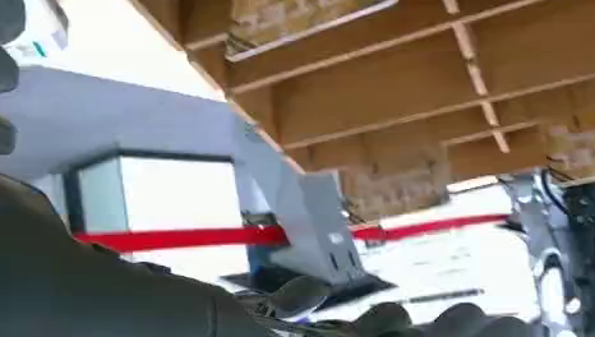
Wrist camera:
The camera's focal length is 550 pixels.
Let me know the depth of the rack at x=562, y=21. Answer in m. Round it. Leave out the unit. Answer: 0.22
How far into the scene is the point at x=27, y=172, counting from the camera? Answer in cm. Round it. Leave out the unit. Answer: 374
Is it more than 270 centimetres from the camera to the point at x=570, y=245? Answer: no
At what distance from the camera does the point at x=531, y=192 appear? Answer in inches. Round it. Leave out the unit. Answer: 77
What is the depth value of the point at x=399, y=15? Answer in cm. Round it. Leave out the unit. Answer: 22
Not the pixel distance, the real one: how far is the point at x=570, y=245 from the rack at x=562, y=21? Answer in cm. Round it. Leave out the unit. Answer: 197
